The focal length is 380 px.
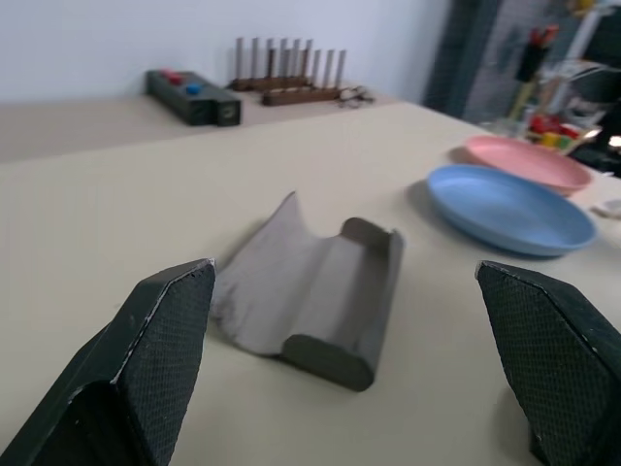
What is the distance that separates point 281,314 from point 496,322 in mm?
178

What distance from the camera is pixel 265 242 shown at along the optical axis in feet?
0.97

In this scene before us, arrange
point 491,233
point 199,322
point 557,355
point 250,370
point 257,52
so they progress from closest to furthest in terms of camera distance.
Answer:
1. point 557,355
2. point 199,322
3. point 250,370
4. point 491,233
5. point 257,52

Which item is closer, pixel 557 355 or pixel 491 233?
pixel 557 355

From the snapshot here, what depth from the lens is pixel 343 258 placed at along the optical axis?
1.066 ft

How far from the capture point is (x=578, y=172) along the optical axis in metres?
0.61

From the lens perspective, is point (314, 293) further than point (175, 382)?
Yes

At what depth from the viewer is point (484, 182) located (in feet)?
1.67

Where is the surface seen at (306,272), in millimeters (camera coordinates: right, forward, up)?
(-4, 302, -28)

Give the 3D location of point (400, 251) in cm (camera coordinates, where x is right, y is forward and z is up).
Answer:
(7.2, 31.2, -1.3)

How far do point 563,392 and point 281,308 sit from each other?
205mm

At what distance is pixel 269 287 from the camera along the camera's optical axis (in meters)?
0.27

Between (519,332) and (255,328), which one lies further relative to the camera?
(255,328)

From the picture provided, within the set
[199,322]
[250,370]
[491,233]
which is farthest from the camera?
[491,233]

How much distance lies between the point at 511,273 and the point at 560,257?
1.206ft

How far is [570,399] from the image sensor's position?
0.221ft

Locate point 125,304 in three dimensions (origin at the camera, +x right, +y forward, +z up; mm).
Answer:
(-35, 71, -13)

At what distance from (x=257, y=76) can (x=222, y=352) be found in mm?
687

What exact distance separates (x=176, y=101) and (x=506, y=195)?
47.4 cm

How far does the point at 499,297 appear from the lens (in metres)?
0.09

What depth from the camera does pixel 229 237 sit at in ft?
1.08

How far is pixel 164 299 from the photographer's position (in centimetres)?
7.2
